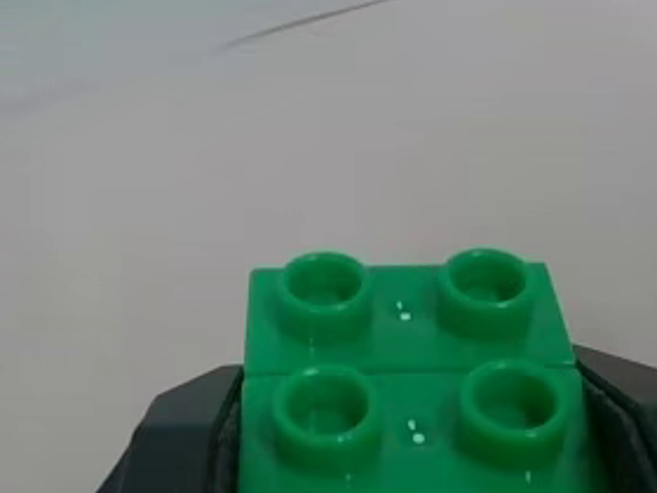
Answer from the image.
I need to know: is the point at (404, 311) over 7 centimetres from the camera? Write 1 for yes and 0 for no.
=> 1
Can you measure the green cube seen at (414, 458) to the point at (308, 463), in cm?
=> 0.9
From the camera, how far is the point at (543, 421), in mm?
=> 80
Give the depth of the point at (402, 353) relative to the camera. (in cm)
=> 8.9
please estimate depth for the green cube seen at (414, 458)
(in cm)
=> 7.8
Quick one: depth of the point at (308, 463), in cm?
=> 7.7
